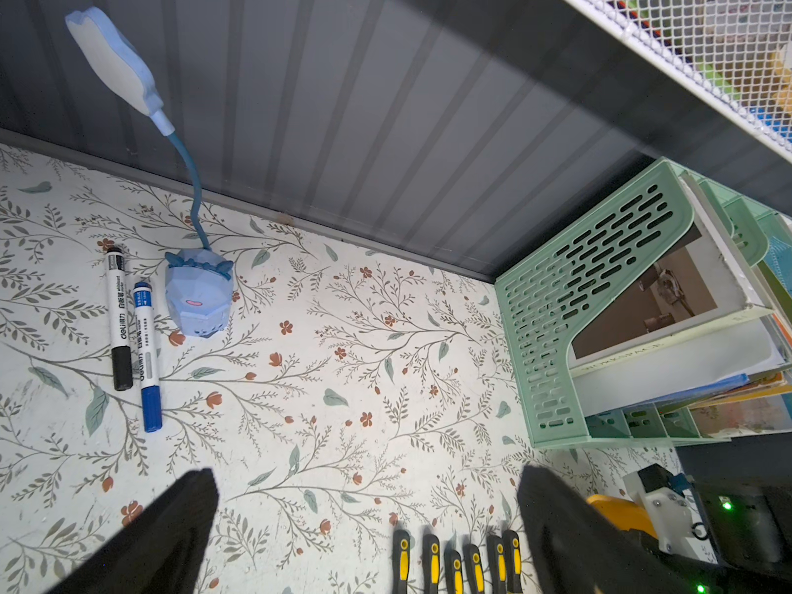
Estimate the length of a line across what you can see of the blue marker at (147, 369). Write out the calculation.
Real span ≈ 14.0 cm
Endpoints: (140, 282), (153, 431)
Apparent span = √((153 - 140)² + (431 - 282)²) = 150 px
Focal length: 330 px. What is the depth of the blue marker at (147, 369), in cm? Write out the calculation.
Distance = focal length × real span / apparent span = 330 × 14.0 / 150 = 30.8 cm
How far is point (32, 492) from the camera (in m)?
0.263
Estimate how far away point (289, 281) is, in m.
0.429
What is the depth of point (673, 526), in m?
0.373
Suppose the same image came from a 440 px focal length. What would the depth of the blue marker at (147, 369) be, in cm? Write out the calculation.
Distance = focal length × real span / apparent span = 440 × 14.0 / 150 = 41.1 cm
